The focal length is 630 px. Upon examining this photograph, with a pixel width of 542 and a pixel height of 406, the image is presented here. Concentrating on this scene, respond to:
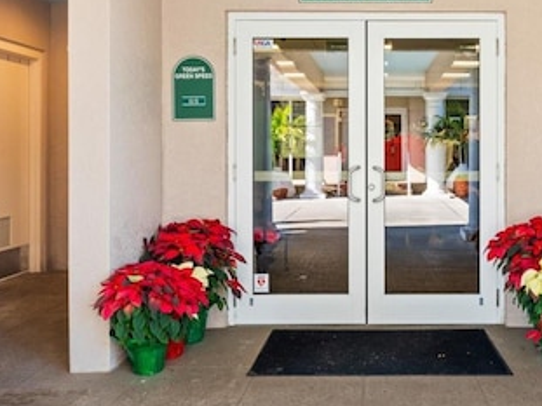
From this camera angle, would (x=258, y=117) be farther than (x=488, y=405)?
Yes

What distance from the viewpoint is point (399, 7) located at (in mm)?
4335

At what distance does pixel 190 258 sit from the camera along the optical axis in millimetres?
4036

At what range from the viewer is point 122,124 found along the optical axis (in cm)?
391

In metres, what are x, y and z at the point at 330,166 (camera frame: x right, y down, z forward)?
(0.44, -0.27, 4.61)

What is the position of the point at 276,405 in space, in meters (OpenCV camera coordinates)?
(0.04, 1.01, 3.23)

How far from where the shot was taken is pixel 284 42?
4.56m

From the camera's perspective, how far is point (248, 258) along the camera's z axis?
4638mm

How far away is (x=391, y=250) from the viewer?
453cm

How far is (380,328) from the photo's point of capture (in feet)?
14.5

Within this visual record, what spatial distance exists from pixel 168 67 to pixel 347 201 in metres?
1.59

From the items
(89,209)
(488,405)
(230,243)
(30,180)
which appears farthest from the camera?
(30,180)

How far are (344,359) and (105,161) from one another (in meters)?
1.81

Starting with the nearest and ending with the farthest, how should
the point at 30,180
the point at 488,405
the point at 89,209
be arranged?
the point at 488,405, the point at 89,209, the point at 30,180

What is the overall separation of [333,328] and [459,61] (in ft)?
6.98

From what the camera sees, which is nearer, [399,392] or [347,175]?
[399,392]

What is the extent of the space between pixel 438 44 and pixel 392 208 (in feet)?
4.07

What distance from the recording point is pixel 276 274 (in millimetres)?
4698

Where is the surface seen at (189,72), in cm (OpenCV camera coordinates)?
(-56, -93, 460)

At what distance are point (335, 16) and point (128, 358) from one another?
2.64 m

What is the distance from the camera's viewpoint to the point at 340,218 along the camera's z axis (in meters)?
4.59

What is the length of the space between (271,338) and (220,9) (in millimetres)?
2324

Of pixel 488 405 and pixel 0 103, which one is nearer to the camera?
pixel 488 405
